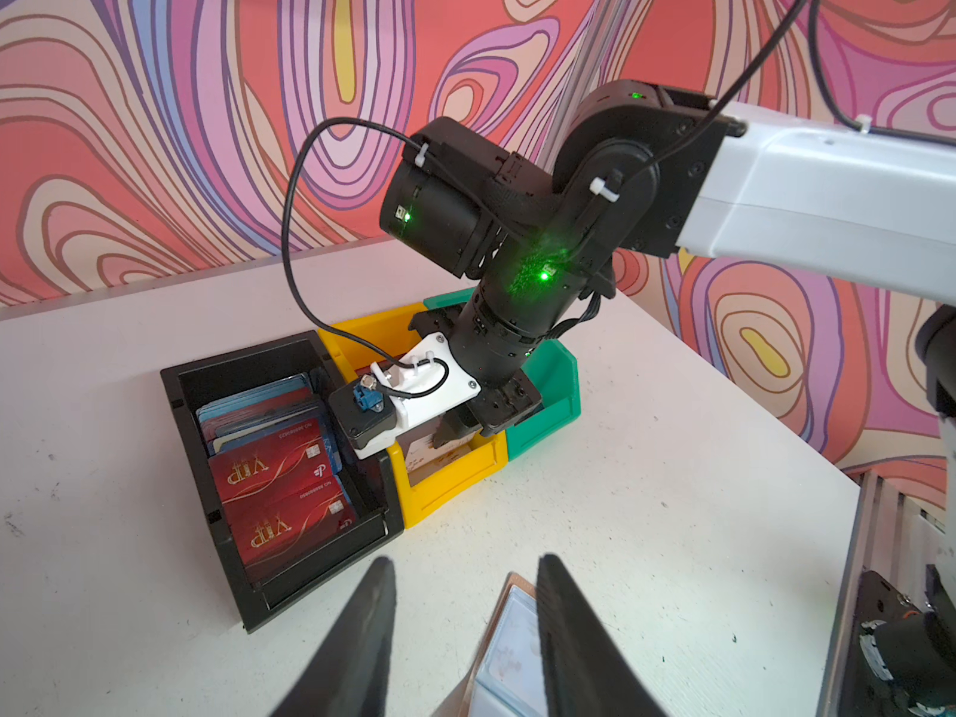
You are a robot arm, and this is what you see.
Input: gap between jaw tips and the black bin at x=197, y=382? Answer in centimeters. Round it.
Output: Measured from the fingertips, the black bin at x=197, y=382 is 32 cm away.
Input: Measure the sideways offset of the yellow bin at x=424, y=496 from the jaws. Answer in centimeters. Round it.
Output: The lateral shift required before the jaws line up with the yellow bin at x=424, y=496 is 3 cm left.
Input: How far away from the viewer does the yellow bin at x=424, y=496 sit? Answer in centimeters. Round it.
Output: The camera is separated from the yellow bin at x=424, y=496 by 34 cm.
